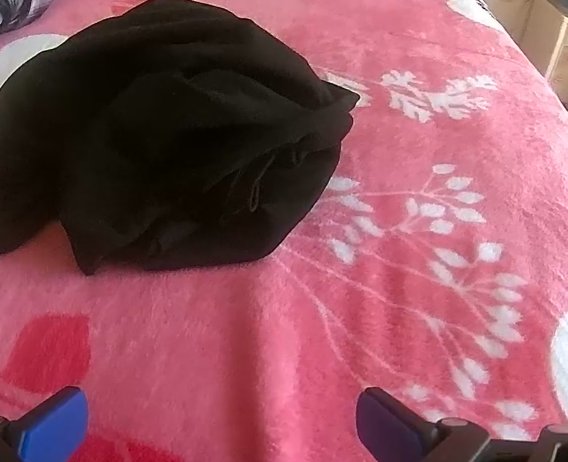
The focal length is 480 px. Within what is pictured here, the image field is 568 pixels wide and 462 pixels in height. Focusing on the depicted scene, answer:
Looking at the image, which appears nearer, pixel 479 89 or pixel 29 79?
pixel 29 79

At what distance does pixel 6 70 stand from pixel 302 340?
1.280 ft

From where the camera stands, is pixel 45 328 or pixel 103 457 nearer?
pixel 103 457

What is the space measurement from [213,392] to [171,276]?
0.217 feet

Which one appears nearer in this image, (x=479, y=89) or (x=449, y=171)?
(x=449, y=171)

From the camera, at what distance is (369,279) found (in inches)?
9.61

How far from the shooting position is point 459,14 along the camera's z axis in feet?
1.870

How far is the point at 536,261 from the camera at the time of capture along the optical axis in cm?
26.3

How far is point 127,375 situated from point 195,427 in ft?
0.131

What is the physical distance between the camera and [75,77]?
9.05 inches

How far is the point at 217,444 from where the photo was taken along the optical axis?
0.589 feet

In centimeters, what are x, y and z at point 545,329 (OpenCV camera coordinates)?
(14.2, 4.8, 23.1)

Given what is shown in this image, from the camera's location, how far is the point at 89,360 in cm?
20.1

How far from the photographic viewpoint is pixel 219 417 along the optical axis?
0.188 m

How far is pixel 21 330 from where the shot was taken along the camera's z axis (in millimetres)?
208

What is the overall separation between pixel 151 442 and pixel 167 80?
0.159m

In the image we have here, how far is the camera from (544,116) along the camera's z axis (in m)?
0.392

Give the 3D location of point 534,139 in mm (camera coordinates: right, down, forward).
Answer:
(205, -79, 355)

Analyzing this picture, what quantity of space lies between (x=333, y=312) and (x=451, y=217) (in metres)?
0.105

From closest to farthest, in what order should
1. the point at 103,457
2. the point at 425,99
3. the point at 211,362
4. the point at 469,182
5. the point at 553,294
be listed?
the point at 103,457 < the point at 211,362 < the point at 553,294 < the point at 469,182 < the point at 425,99

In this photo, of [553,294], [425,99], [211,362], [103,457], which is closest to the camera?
[103,457]

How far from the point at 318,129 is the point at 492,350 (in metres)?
0.137

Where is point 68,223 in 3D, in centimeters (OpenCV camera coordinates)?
(-10.3, -0.5, 21.9)
